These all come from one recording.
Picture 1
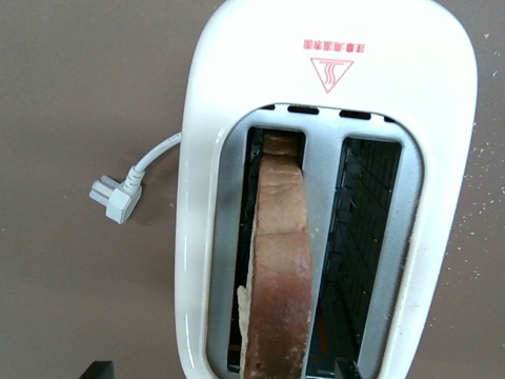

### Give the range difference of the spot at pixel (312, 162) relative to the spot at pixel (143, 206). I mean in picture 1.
Roughly -7.0 inches

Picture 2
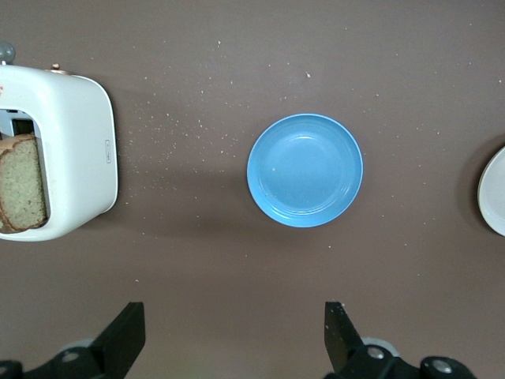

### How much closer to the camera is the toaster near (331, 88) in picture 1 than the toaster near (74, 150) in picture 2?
9.1 inches

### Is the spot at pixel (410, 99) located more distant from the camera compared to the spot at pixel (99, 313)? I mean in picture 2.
No

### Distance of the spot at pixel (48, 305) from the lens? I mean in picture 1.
Roughly 15.5 inches

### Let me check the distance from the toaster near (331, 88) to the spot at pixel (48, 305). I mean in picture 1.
Roughly 14.2 inches

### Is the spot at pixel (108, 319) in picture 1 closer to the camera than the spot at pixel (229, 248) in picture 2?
Yes

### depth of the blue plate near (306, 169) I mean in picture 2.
Roughly 21.2 inches

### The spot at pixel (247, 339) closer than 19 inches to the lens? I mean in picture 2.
No

